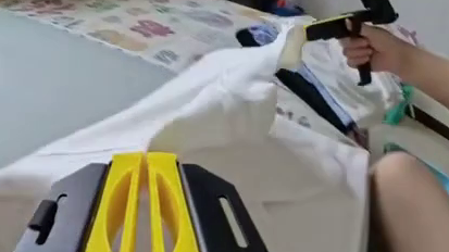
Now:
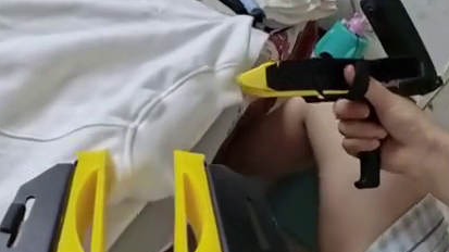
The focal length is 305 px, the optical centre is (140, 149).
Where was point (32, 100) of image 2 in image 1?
out of view
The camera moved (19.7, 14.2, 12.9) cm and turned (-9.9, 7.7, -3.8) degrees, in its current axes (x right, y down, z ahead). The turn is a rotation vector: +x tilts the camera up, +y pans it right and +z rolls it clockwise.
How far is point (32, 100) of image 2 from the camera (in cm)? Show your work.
In image 1: out of view, so can't triangulate
Depth by eye ≈ 26.7 cm
